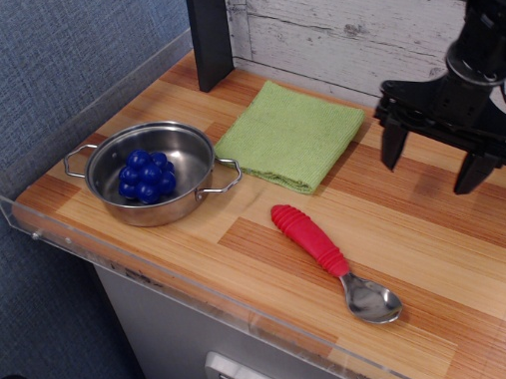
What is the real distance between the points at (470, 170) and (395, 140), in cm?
5.5
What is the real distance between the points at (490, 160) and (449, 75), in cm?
7.0
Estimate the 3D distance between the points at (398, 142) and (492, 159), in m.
0.064
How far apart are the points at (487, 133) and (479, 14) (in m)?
0.086
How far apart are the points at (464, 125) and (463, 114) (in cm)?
0.9
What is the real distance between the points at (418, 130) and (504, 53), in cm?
9.3
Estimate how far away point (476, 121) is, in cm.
38.9
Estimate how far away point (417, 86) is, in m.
0.408
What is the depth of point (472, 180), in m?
0.426
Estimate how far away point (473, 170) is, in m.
0.417
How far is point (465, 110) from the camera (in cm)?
38.3
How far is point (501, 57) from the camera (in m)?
0.344
